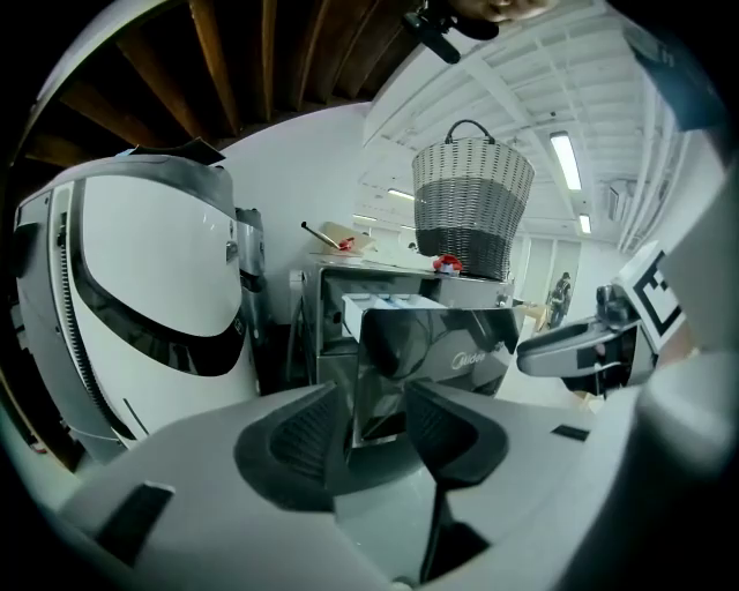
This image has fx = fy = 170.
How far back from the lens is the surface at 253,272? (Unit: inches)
I'd estimate 36.7 inches.
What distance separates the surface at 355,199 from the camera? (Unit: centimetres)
Estimated at 165.7 centimetres.
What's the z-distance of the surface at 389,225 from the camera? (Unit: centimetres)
Close to 497.3 centimetres.
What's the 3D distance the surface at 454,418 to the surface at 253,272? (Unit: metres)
Looks like 1.155 metres.
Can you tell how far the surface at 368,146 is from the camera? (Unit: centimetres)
Its depth is about 207.8 centimetres.
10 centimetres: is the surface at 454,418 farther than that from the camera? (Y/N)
N
